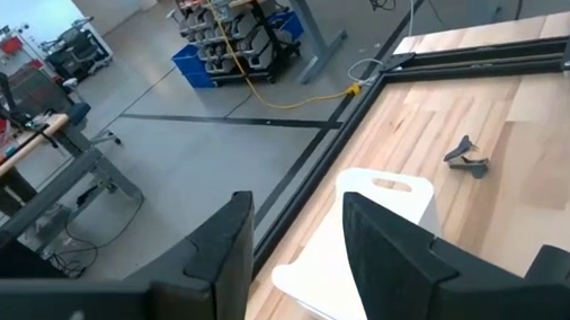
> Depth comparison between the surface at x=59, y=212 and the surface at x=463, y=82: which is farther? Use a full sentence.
In terms of distance to the camera, between the surface at x=59, y=212 and the surface at x=463, y=82 the larger belongs to the surface at x=59, y=212.
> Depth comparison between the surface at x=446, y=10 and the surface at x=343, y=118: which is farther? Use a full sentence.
In terms of distance to the camera, between the surface at x=446, y=10 and the surface at x=343, y=118 the larger belongs to the surface at x=446, y=10.
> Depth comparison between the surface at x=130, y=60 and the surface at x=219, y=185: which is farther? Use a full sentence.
In terms of distance to the camera, between the surface at x=130, y=60 and the surface at x=219, y=185 the larger belongs to the surface at x=130, y=60.
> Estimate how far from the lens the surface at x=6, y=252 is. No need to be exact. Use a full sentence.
The surface at x=6, y=252 is at a depth of 7 ft.
